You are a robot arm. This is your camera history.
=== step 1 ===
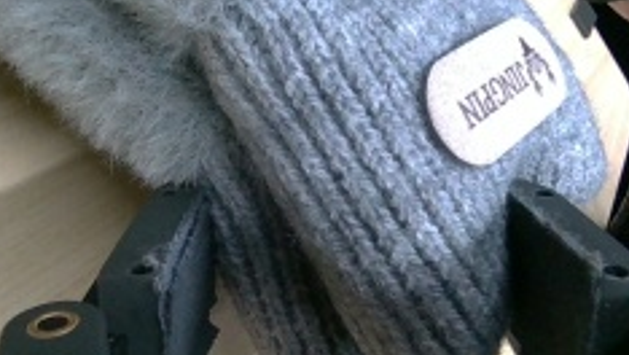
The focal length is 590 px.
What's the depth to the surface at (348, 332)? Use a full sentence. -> The surface at (348, 332) sits 9.6 cm from the camera.
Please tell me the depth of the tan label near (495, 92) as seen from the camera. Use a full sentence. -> Along the camera's viewing axis, the tan label near (495, 92) is 9.5 cm out.
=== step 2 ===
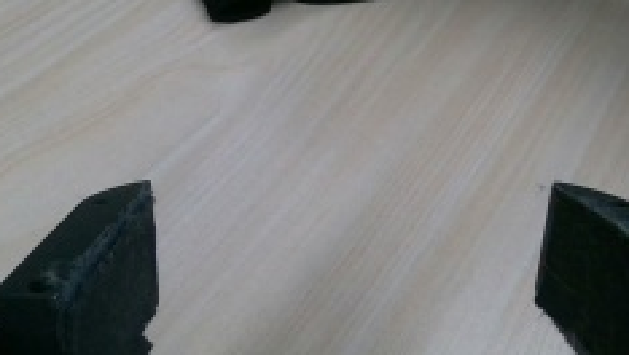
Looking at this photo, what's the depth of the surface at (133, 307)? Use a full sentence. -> The distance from the camera to the surface at (133, 307) is 8.5 cm.
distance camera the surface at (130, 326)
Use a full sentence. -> From the viewpoint of this photo, the surface at (130, 326) is 8.5 cm away.
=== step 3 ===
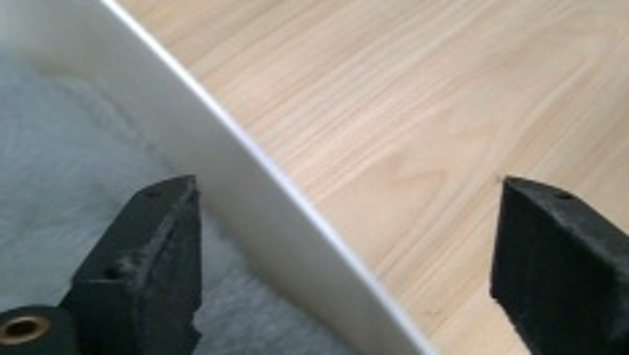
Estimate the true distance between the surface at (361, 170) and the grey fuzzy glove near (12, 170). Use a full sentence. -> A string stretched from the surface at (361, 170) to the grey fuzzy glove near (12, 170) would measure 15.4 cm.
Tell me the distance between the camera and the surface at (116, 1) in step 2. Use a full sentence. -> The estimated depth of the surface at (116, 1) in step 2 from the camera is 24.1 cm.
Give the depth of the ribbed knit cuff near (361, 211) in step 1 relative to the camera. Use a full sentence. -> The range from the camera to the ribbed knit cuff near (361, 211) in step 1 is 8.4 cm.
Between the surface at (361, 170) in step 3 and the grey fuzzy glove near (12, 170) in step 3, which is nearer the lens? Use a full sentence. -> Comparing the grey fuzzy glove near (12, 170) in step 3 and the surface at (361, 170) in step 3, the smaller distance from the camera belongs to the grey fuzzy glove near (12, 170) in step 3.
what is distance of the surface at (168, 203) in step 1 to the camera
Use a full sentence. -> The surface at (168, 203) in step 1 sits 8.8 cm from the camera.
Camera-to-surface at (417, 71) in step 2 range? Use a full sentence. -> The surface at (417, 71) in step 2 is at a depth of 25.0 cm.
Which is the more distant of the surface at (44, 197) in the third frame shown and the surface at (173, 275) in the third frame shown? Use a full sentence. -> Comparing the surface at (173, 275) in the third frame shown and the surface at (44, 197) in the third frame shown, the more distant object is the surface at (44, 197) in the third frame shown.
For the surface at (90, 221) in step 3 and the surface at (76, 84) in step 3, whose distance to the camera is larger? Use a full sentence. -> From the camera's viewpoint, the farther of the surface at (90, 221) in step 3 and the surface at (76, 84) in step 3 is the surface at (76, 84) in step 3.
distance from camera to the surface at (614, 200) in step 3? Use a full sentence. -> From the lens, the surface at (614, 200) in step 3 is about 28.5 cm away.
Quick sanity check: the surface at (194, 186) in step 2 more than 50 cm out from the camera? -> No
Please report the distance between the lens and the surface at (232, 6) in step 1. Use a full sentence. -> The z-distance from the camera to the surface at (232, 6) in step 1 is 8.5 cm.
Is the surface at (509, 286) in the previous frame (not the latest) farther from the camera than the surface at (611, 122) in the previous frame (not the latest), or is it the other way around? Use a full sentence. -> Of the surface at (509, 286) in the previous frame (not the latest) and the surface at (611, 122) in the previous frame (not the latest), the one with the larger depth is the surface at (611, 122) in the previous frame (not the latest).
